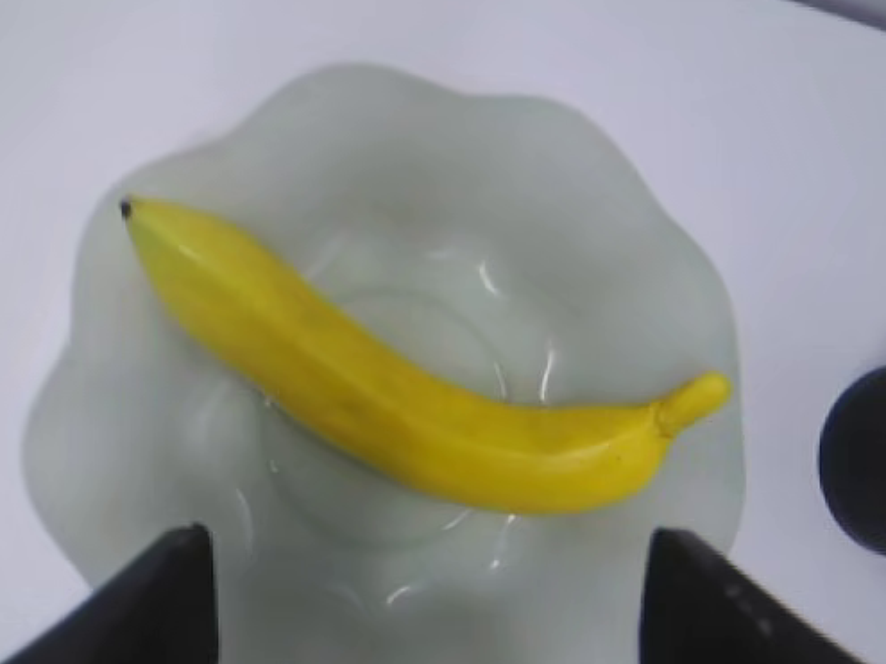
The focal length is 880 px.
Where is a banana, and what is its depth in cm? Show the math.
Pixel: (392, 398)
Opposite edges: (167, 307), (661, 461)
Apparent size = sqrt((661 - 167)^2 + (461 - 307)^2) = 517 px
True size ≈ 16.4 cm
Distance = focal length * true size / apparent size = 880 * 16.4 / 517 = 27.9 cm
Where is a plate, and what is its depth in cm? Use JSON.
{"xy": [587, 228], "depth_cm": 28.9}
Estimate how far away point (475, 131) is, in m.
0.268
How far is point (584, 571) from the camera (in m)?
0.304
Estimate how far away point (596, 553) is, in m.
0.304
